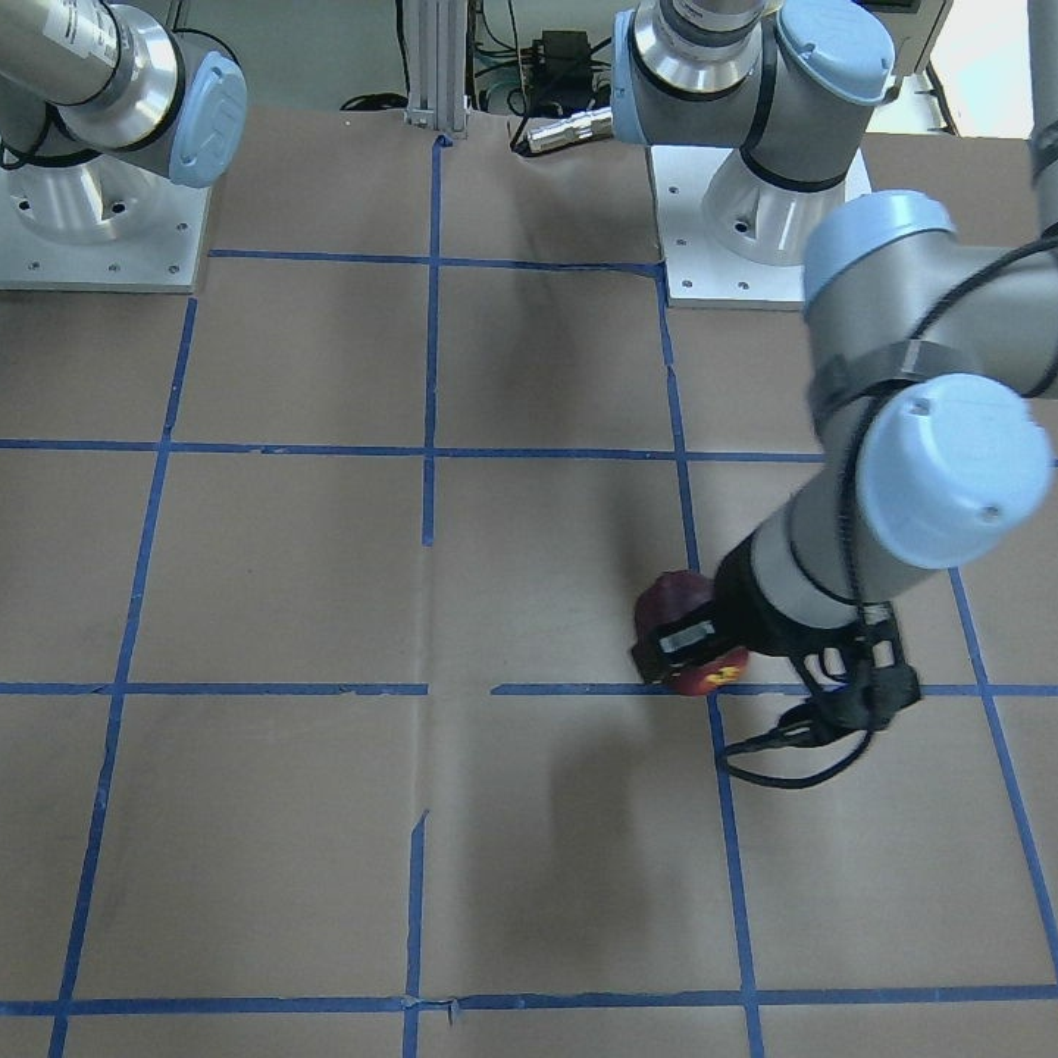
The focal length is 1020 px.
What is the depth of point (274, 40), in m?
2.307
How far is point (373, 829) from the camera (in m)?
0.795
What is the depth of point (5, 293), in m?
1.041
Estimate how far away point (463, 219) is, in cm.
112.8
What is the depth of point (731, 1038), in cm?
73.4
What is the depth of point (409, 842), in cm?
79.2
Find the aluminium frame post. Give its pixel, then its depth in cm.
(437, 28), 108.7 cm
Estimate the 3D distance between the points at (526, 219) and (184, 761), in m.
0.678
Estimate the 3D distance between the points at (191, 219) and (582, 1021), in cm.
86.6
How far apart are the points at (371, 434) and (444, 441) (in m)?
0.072
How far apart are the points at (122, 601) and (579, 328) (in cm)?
51.7
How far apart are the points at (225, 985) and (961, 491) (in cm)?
60.4
